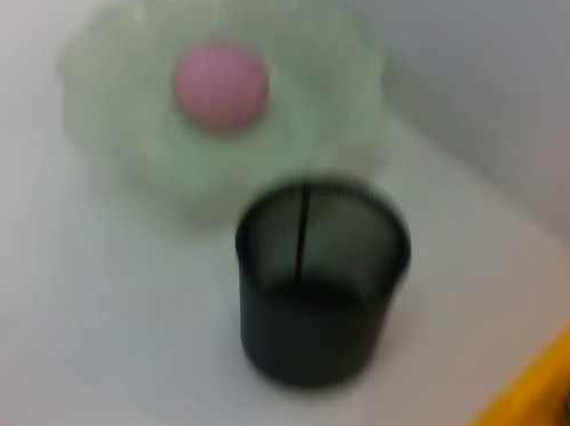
lens-to-point (x=291, y=392) distance - 14.8 inches
point (x=245, y=234) depth value - 13.3 inches
point (x=83, y=286) depth - 16.0 inches
distance camera to point (x=427, y=182) - 18.4 inches
point (x=413, y=127) observed depth - 19.6 inches
point (x=542, y=309) distance from lens - 16.3 inches
distance camera to point (x=280, y=361) - 14.3 inches
